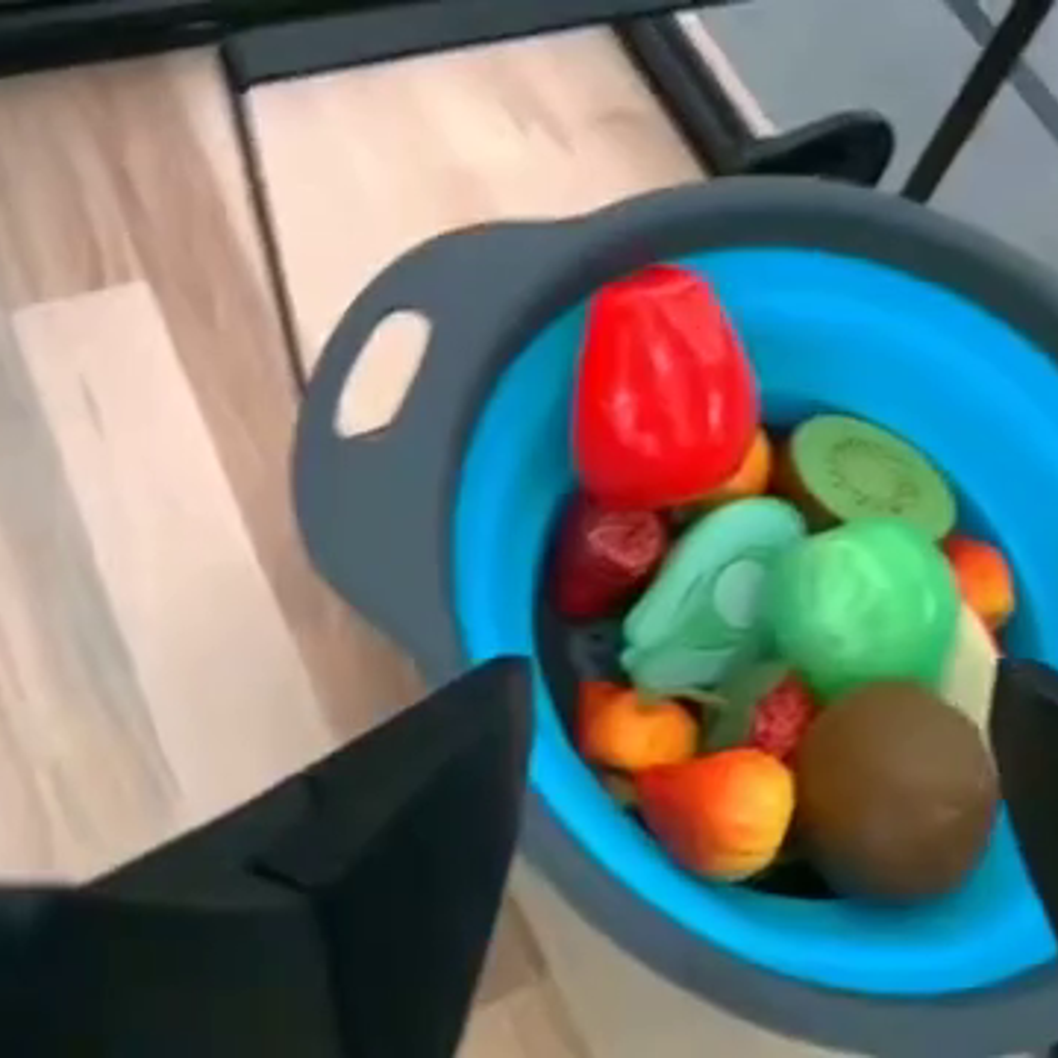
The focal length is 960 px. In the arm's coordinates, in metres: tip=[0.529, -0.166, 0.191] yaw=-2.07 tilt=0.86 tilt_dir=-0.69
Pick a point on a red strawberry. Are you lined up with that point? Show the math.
Red strawberry: pixel (665, 386)
Spot straight below the gripper: (633, 834)
Gap right in the picture: about 0.003 m
Gap up in the picture: about 0.101 m
Picture right, in the arm's axes = (cos(yaw), sin(yaw)) = (cos(-2.07), sin(-2.07)) = (-0.479, -0.878)
Picture up, in the arm's axes = (-sin(yaw), cos(yaw)) = (0.878, -0.479)
Move = gap right * picture right + gap up * picture up = 0.003 * (-0.479, -0.878) + 0.101 * (0.878, -0.479) = (0.087, -0.051) m
New position = tip + move = (0.529, -0.166) + (0.087, -0.051) = (0.616, -0.217) m
Distance to move = sqrt(0.087^2 + (-0.051)^2) = 0.101 m
Lined up (within 0.02 m)? 0.101 >= 0.02, so no
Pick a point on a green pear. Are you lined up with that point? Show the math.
Green pear: pixel (797, 598)
Spot straight below the gripper: (633, 834)
Gap right in the picture: about 0.041 m
Gap up in the picture: about 0.060 m
Picture right, in the arm's axes = (cos(yaw), sin(yaw)) = (cos(-2.07), sin(-2.07)) = (-0.479, -0.878)
Picture up, in the arm's axes = (-sin(yaw), cos(yaw)) = (0.878, -0.479)
Move = gap right * picture right + gap up * picture up = 0.041 * (-0.479, -0.878) + 0.060 * (0.878, -0.479) = (0.033, -0.065) m
New position = tip + move = (0.529, -0.166) + (0.033, -0.065) = (0.562, -0.231) m
Distance to move = sqrt(0.033^2 + (-0.065)^2) = 0.073 m
Lined up (within 0.02 m)? 0.073 >= 0.02, so no
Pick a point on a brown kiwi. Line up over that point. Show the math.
Brown kiwi: pixel (900, 786)
Spot straight below the gripper: (633, 834)
Gap right in the picture: about 0.059 m
Gap up in the picture: about 0.013 m
Picture right, in the arm's axes = (cos(yaw), sin(yaw)) = (cos(-2.07), sin(-2.07)) = (-0.479, -0.878)
Picture up, in the arm's axes = (-sin(yaw), cos(yaw)) = (0.878, -0.479)
Move = gap right * picture right + gap up * picture up = 0.059 * (-0.479, -0.878) + 0.013 * (0.878, -0.479) = (-0.017, -0.058) m
New position = tip + move = (0.529, -0.166) + (-0.017, -0.058) = (0.512, -0.224) m
Distance to move = sqrt((-0.017)^2 + (-0.058)^2) = 0.060 m
Already lined up (within 0.02 m)? 0.060 >= 0.02, so no
